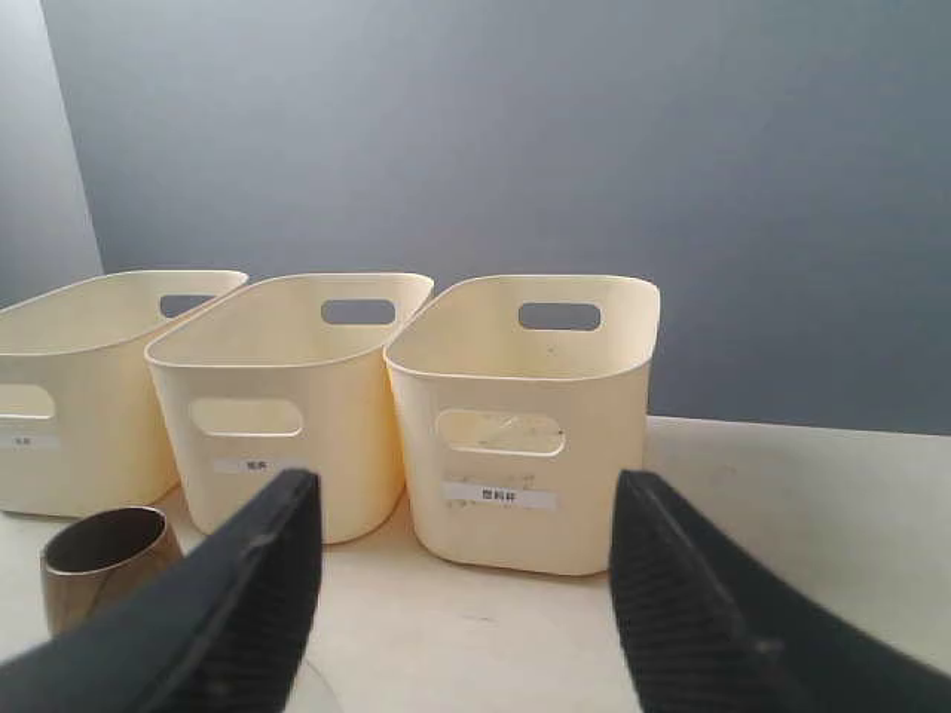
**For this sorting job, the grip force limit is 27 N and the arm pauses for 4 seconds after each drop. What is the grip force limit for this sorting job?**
The grip force limit is 27 N.

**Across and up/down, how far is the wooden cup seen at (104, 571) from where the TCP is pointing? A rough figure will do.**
I'd say 19cm to the left and 18cm down.

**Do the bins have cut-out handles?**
Yes, they do.

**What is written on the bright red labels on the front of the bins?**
The labels are white, not red.

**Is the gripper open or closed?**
It is open.

